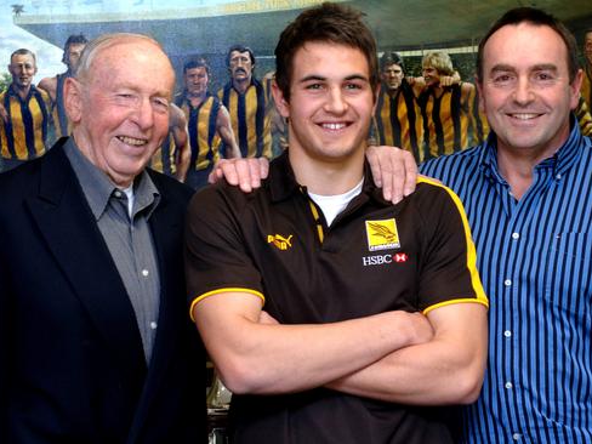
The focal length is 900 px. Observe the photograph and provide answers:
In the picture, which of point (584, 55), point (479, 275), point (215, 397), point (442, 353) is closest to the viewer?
point (442, 353)

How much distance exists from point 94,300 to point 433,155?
1821 millimetres

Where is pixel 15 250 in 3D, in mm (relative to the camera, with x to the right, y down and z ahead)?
(-555, 56, 1806)

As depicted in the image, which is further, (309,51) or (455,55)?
(455,55)

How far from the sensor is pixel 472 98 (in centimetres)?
334

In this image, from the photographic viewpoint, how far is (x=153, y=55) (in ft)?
6.45

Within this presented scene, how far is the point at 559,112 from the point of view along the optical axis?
80.5 inches

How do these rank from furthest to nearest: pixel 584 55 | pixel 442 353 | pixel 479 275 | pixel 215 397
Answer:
pixel 584 55, pixel 215 397, pixel 479 275, pixel 442 353

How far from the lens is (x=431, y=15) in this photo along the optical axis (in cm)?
329

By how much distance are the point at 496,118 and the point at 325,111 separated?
49cm

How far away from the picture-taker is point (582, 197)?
6.67ft

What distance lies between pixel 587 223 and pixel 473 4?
1.51m

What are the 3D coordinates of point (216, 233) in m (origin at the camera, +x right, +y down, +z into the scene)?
(-0.16, 0.02, 1.77)

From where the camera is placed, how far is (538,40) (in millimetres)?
2048

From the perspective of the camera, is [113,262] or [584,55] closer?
[113,262]

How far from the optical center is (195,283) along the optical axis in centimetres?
176

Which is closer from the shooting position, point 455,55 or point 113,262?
point 113,262

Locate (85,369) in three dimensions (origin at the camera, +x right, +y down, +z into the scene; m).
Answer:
(-0.42, 0.29, 1.81)

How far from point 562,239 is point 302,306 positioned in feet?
2.14

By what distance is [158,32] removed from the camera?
3.33m

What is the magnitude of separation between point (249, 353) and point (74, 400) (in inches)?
15.6

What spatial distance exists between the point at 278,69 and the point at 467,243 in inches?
21.3

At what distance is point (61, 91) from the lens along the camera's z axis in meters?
3.36
